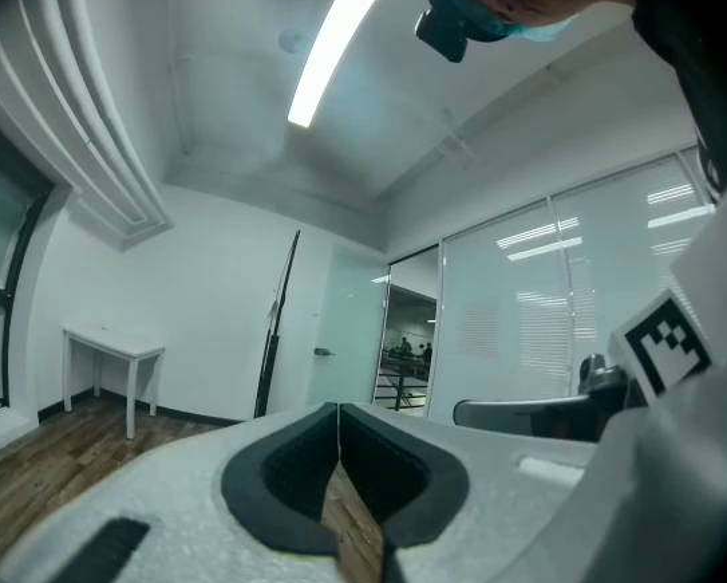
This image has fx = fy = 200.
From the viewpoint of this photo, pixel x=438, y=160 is 254 centimetres away.
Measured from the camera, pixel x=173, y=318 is 156 centimetres away.
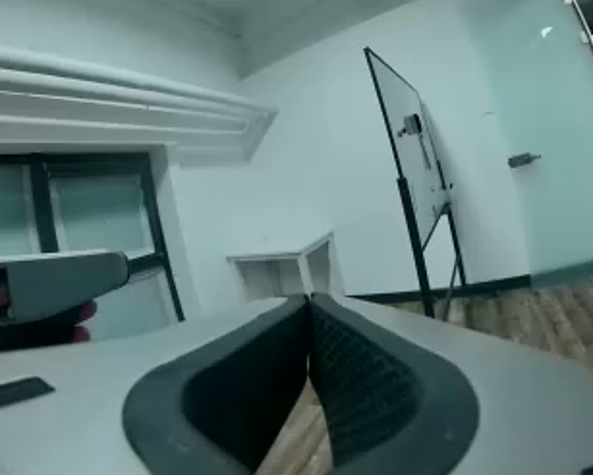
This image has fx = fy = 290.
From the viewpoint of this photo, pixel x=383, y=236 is 259 centimetres away.
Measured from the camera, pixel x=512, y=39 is 153 centimetres away.
